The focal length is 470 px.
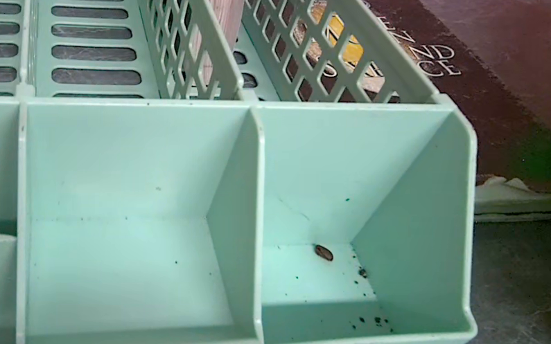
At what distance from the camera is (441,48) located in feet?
1.30

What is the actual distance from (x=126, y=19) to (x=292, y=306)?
216 millimetres

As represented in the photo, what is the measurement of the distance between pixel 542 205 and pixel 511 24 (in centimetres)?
25.1

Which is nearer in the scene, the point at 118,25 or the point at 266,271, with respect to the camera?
the point at 266,271

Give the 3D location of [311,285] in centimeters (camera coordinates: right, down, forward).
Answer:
(1.3, 4.9, 24.3)

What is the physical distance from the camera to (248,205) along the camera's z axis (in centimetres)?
17.4

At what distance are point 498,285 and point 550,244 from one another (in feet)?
0.17

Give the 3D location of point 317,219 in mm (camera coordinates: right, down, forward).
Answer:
(16, 20, 241)

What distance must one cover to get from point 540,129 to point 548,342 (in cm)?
13.3

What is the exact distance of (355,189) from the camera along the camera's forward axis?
23.1cm

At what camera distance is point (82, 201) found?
0.18 m

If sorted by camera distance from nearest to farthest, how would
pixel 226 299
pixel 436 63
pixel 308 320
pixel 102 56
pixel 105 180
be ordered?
1. pixel 105 180
2. pixel 226 299
3. pixel 308 320
4. pixel 102 56
5. pixel 436 63

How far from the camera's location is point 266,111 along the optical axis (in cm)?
17.4

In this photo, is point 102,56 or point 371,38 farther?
point 102,56

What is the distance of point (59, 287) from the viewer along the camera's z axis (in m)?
0.17

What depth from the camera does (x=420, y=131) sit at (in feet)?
0.69

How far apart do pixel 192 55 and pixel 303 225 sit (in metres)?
0.09

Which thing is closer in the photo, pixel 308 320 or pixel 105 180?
pixel 105 180

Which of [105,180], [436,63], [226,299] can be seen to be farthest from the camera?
[436,63]

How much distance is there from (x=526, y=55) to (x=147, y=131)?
411mm

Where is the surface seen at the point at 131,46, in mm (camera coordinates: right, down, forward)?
(-98, -82, 308)

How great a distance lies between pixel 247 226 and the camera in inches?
6.93

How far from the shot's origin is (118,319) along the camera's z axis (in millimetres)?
173
